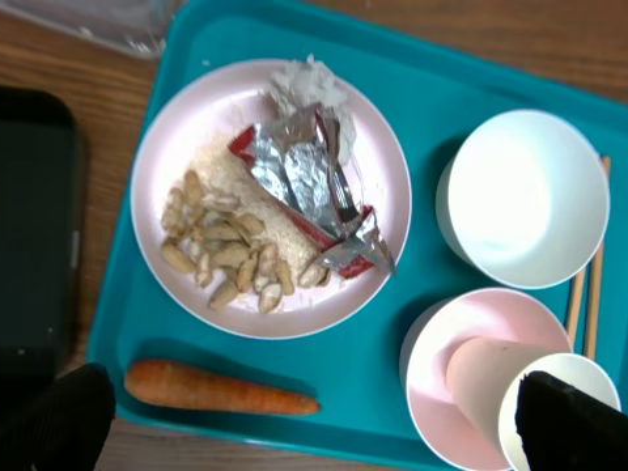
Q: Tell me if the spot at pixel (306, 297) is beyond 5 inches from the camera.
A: yes
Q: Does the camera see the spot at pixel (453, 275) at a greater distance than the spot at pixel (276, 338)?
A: yes
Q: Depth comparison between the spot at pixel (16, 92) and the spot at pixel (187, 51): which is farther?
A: The spot at pixel (187, 51), it's more distant.
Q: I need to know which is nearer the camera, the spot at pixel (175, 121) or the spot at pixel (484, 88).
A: The spot at pixel (175, 121) is closer.
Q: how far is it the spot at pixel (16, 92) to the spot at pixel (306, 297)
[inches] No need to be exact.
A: Approximately 9 inches.
